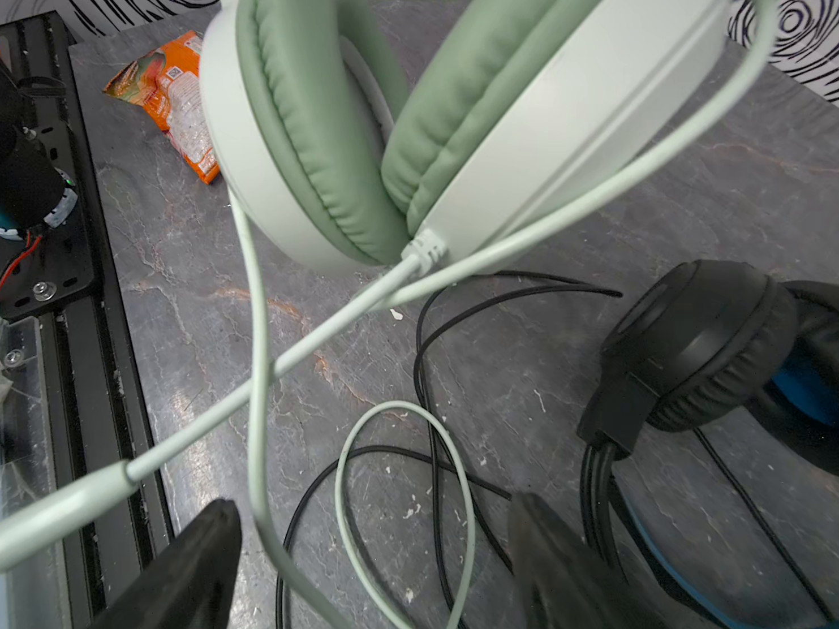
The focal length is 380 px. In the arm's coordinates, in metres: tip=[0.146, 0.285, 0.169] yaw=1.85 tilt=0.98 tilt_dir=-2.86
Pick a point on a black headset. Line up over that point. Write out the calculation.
Black headset: pixel (813, 353)
Spot straight below the gripper: (368, 521)
Gap right in the image ≈ 0.231 m
Gap up in the image ≈ 0.070 m
Image right, in the arm's axes = (cos(yaw), sin(yaw)) = (cos(1.85), sin(1.85)) = (-0.276, 0.961)
Image up, in the arm's axes = (-sin(yaw), cos(yaw)) = (-0.961, -0.276)
Move = gap right × image right + gap up × image up = 0.231 × (-0.276, 0.961) + 0.070 × (-0.961, -0.276) = (-0.131, 0.203) m
Target = tip + move = (0.146, 0.285) + (-0.131, 0.203) = (0.015, 0.488) m
Length of the move = √((-0.131)² + 0.203²) = 0.242 m
Already lined up (within 0.02 m)? 0.242 ≥ 0.02, so no
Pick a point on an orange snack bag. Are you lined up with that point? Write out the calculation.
Orange snack bag: pixel (156, 80)
Spot straight below the gripper: (368, 521)
Gap right in the image ≈ -0.197 m
Gap up in the image ≈ 0.336 m
Image right, in the arm's axes = (cos(yaw), sin(yaw)) = (cos(1.85), sin(1.85)) = (-0.276, 0.961)
Image up, in the arm's axes = (-sin(yaw), cos(yaw)) = (-0.961, -0.276)
Move = gap right × image right + gap up × image up = -0.197 × (-0.276, 0.961) + 0.336 × (-0.961, -0.276) = (-0.269, -0.282) m
Target = tip + move = (0.146, 0.285) + (-0.269, -0.282) = (-0.123, 0.003) m
Length of the move = √((-0.269)² + (-0.282)²) = 0.390 m
Lined up (within 0.02 m)? 0.390 ≥ 0.02, so no
